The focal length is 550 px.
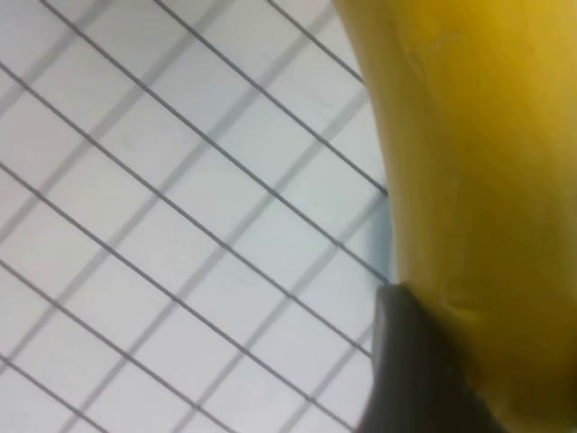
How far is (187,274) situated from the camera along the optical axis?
1.017ft

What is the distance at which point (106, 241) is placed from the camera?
30.8cm

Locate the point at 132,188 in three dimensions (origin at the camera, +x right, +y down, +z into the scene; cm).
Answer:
(-8.7, -2.3, 31.0)

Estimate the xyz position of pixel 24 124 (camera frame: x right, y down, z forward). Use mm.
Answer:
(-146, -58, 308)

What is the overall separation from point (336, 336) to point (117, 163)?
15.9 centimetres

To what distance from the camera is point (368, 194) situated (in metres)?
0.316

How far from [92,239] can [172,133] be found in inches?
2.95

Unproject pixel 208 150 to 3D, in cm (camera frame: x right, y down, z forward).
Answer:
(-4.4, -4.5, 31.2)

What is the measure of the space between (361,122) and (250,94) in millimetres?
66

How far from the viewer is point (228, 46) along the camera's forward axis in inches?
12.36

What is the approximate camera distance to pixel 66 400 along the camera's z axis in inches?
12.10

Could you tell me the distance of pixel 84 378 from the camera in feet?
1.007

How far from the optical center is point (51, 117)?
308mm

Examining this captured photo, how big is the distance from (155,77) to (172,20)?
0.111 ft

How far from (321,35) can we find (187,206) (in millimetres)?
125

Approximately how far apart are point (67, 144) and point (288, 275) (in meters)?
0.145

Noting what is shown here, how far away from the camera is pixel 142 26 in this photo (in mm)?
312

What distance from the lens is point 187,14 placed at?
0.314 metres
